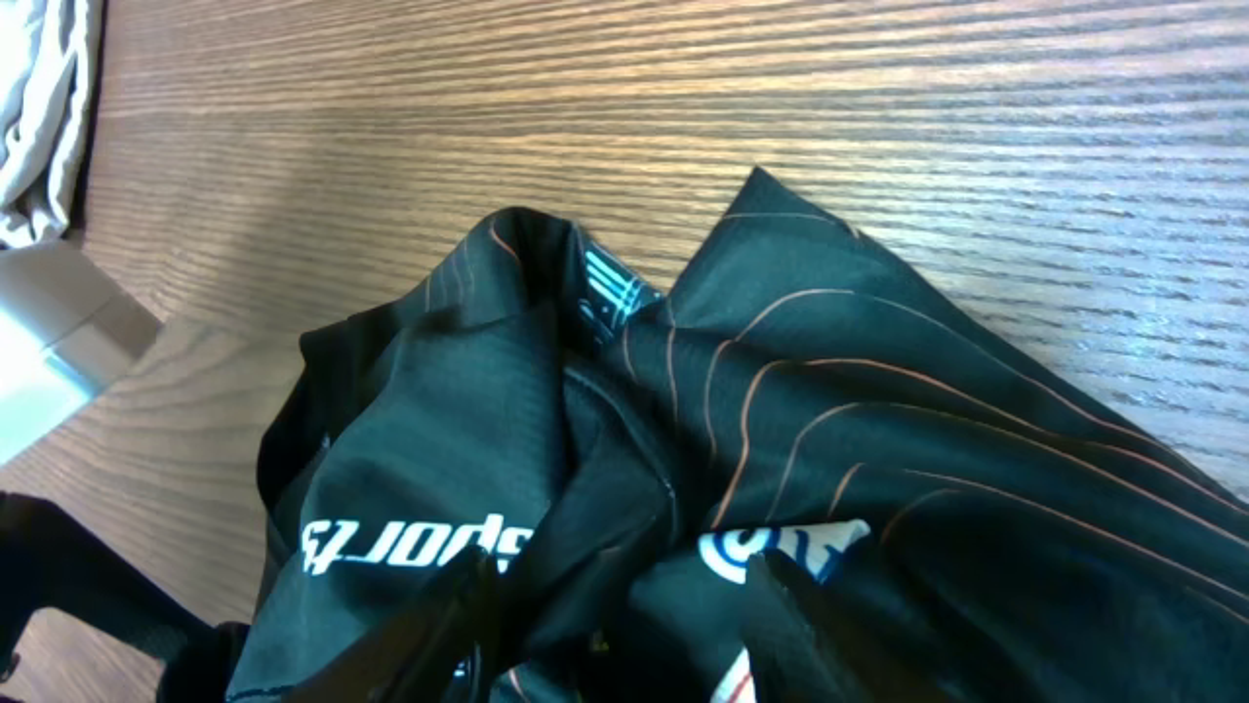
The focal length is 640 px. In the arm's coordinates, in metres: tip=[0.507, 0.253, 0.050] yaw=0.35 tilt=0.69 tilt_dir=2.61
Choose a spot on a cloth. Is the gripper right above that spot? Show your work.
Cloth: at (744, 489)
Going straight down, the gripper lands at: (671, 553)
Error right in the image ≈ 0.009 m
Error up in the image ≈ 0.010 m
Image right, in the arm's axes = (cos(yaw), sin(yaw)) = (cos(0.35), sin(0.35)) = (0.939, 0.343)
Image up, in the arm's axes = (-sin(yaw), cos(yaw)) = (-0.343, 0.939)
Move = error right * image right + error up * image up = 0.009 * (0.939, 0.343) + 0.010 * (-0.343, 0.939) = (0.005, 0.012) m
New position = tip + move = (0.507, 0.253) + (0.005, 0.012) = (0.512, 0.265) m
Distance to move = sqrt(0.005^2 + 0.012^2) = 0.013 m
Lined up (within 0.02 m)? 0.013 < 0.02, so yes
